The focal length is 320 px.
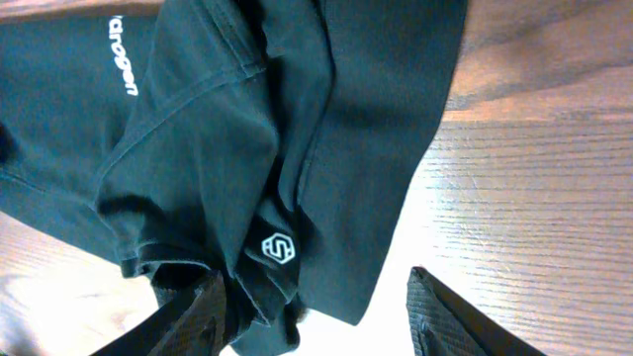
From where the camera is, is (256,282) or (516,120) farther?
(256,282)

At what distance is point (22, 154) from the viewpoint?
272 millimetres

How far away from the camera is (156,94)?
193mm

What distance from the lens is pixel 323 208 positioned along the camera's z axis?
19.0 centimetres

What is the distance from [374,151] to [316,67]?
0.05m

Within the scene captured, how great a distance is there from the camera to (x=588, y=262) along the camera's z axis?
0.532 ft

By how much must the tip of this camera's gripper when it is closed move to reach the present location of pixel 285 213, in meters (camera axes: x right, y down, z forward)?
(-0.016, -0.014, 0.093)

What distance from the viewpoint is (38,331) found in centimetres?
43.7

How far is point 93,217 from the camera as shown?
0.27 metres

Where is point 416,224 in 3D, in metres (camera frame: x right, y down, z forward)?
(0.060, 0.028, 0.187)

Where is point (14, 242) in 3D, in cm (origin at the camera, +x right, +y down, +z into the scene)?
(-34.2, 7.6, 36.4)

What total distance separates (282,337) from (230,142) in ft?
0.46

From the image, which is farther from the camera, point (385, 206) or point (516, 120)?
point (385, 206)

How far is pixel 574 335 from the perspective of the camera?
0.18 m

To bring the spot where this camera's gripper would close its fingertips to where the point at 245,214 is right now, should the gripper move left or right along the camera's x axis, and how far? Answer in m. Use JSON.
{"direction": "left", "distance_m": 0.037}

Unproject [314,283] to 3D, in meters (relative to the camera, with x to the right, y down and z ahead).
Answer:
(0.000, 0.072, 0.217)

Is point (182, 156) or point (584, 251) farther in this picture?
point (182, 156)

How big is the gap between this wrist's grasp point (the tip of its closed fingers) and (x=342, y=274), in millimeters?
118

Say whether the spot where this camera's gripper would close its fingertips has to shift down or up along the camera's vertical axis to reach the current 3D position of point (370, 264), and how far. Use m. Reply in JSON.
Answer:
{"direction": "down", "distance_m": 0.020}

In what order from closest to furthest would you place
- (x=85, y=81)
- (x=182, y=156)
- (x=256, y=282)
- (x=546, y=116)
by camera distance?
(x=546, y=116), (x=256, y=282), (x=182, y=156), (x=85, y=81)

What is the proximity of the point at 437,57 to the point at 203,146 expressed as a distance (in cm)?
13.8

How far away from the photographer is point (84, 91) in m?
0.23

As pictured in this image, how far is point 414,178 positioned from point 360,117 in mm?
46

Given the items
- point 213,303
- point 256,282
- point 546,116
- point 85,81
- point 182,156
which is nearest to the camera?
point 213,303

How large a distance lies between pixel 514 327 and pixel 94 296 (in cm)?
39.5

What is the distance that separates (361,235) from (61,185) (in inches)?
9.97

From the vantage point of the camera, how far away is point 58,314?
0.40 metres
